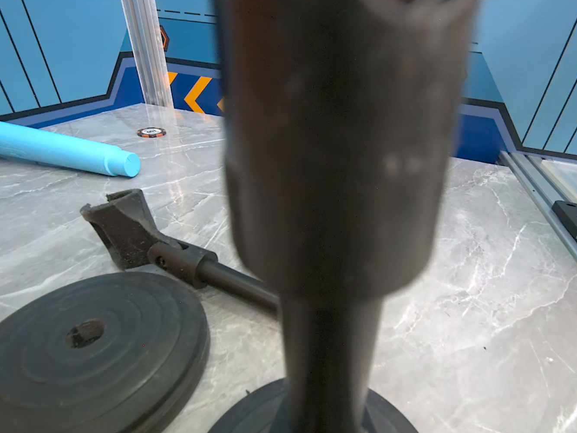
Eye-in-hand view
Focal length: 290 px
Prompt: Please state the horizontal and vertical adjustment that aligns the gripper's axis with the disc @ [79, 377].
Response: left: 111 millimetres and down: 23 millimetres

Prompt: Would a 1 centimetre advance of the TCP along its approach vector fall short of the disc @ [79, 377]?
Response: yes

